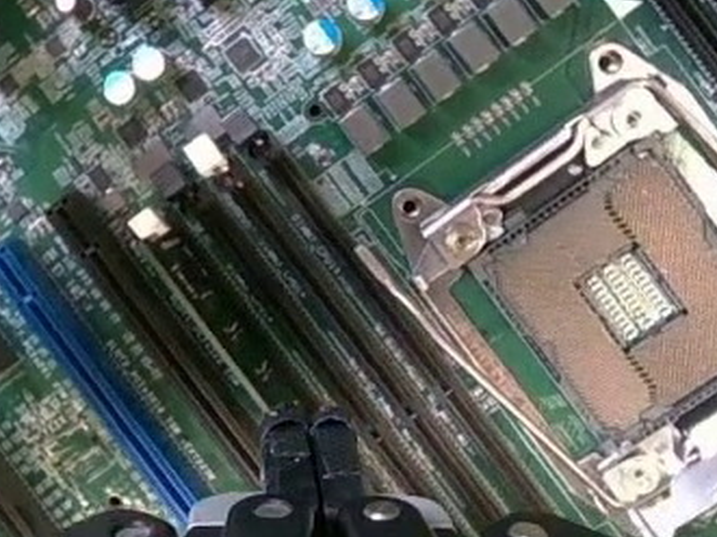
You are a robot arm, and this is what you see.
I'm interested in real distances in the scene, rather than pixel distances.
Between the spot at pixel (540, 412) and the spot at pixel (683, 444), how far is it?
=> 1.3 inches
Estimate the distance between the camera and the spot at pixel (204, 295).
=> 8.1 inches
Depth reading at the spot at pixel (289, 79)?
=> 8.0 inches
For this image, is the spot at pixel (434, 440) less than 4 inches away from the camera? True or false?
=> false
